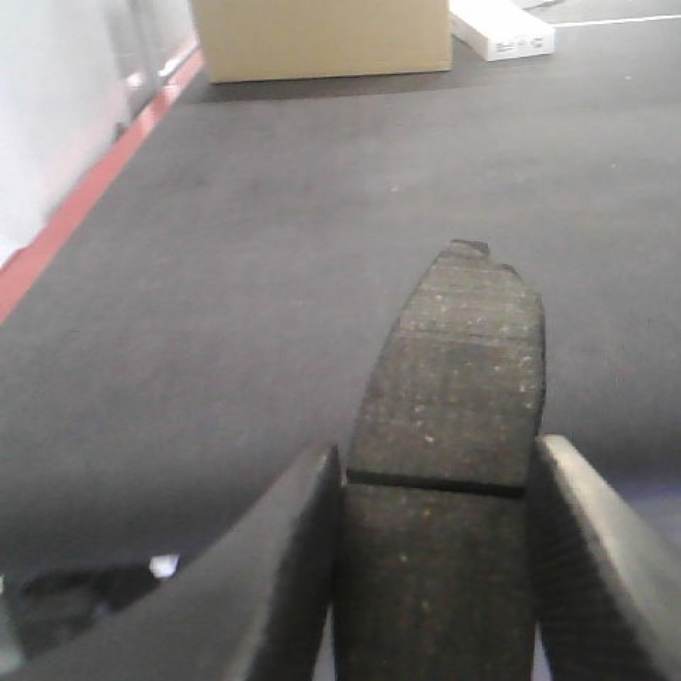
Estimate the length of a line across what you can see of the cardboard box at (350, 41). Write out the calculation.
Real span ≈ 43.6 cm
Edges: (200, 41), (450, 41)
Apparent span = 450 − 200 = 250 px
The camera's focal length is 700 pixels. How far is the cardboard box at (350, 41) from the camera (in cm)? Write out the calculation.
Distance from the camera = focal length × real span ÷ apparent span = 700 × 43.6 ÷ 250 = 122.1 cm
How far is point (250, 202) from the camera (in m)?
0.82
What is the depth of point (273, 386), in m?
0.52
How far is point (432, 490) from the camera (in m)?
0.12
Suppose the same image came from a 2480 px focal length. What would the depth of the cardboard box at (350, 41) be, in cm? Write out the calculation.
Distance from the camera = focal length × real span ÷ apparent span = 2480 × 43.6 ÷ 250 = 432.5 cm
